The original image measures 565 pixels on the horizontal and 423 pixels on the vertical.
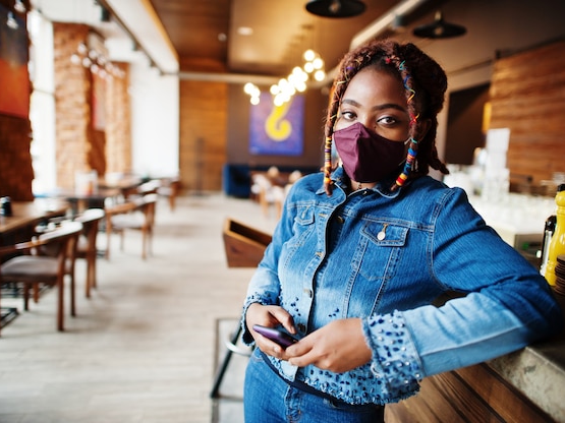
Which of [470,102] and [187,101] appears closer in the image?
[470,102]

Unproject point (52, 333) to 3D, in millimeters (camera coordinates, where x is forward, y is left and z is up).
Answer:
(3315, 1799, -952)

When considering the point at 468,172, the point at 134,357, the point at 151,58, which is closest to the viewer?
the point at 134,357

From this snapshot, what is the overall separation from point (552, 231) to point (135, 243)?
20.0 feet

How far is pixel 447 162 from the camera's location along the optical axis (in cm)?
644

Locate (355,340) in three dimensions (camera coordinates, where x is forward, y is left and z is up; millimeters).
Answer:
(768, -136, -238)

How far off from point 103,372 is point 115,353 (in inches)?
10.4

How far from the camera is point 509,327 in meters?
0.70

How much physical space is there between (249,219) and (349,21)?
432cm

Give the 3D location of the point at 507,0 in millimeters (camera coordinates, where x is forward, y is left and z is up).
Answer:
(4847, -2648, 2486)

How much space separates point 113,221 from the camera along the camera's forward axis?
17.9ft

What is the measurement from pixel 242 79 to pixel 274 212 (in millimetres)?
4972

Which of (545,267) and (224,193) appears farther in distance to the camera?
(224,193)

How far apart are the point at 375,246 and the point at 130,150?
44.6 ft

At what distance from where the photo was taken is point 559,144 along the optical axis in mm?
4063

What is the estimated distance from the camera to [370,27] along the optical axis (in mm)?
7959

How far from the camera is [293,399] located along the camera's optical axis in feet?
3.24

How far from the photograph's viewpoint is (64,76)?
310 inches

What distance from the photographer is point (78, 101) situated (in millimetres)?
7902

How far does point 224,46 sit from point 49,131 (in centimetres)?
503

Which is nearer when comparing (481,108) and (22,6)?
(22,6)

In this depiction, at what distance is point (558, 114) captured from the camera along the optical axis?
4.05 metres

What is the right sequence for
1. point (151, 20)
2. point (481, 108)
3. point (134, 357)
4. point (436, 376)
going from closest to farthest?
point (436, 376), point (134, 357), point (481, 108), point (151, 20)
